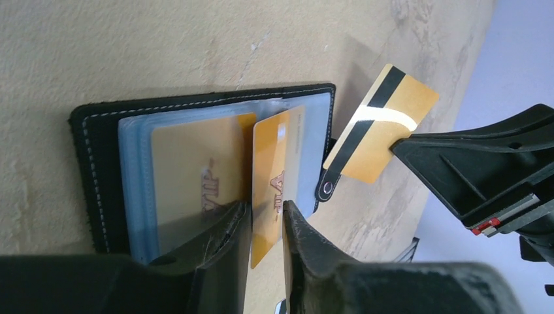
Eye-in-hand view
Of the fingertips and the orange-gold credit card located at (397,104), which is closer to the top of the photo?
The orange-gold credit card located at (397,104)

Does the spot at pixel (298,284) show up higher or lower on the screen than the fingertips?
Lower

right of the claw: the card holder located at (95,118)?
No

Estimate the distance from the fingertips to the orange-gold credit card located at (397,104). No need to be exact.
Approx. 12 centimetres

